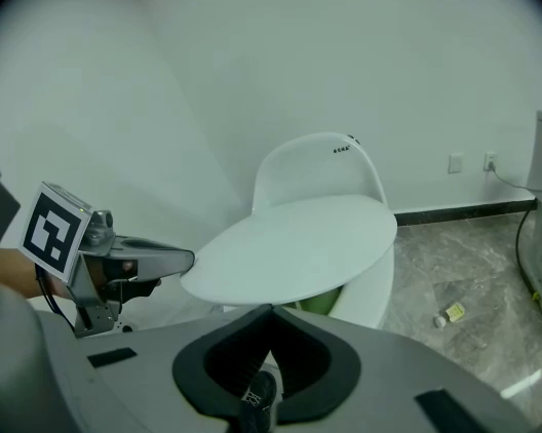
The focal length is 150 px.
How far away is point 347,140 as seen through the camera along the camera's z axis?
1.266 feet

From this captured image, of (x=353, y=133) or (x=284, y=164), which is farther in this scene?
(x=353, y=133)

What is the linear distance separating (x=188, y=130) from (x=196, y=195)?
0.374 meters

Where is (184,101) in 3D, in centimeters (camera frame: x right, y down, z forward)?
(-50.1, -67.6, 73.8)

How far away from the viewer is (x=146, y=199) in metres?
0.554

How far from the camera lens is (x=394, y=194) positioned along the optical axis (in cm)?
65.0

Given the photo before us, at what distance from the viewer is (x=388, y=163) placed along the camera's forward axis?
1.941 feet

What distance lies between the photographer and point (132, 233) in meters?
0.489

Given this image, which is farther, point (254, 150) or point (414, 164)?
point (254, 150)

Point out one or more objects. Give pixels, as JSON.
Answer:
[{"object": "lid", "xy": [300, 246]}]

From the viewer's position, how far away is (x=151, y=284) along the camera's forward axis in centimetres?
15.5

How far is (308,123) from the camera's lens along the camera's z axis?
641mm

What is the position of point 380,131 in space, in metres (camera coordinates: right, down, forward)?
(0.456, -0.370, 0.538)

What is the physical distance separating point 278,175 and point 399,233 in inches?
28.70

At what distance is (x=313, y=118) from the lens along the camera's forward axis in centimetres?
62.0

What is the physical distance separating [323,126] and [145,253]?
74.8 cm

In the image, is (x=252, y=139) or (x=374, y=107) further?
(x=252, y=139)

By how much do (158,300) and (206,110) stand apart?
38.11 inches
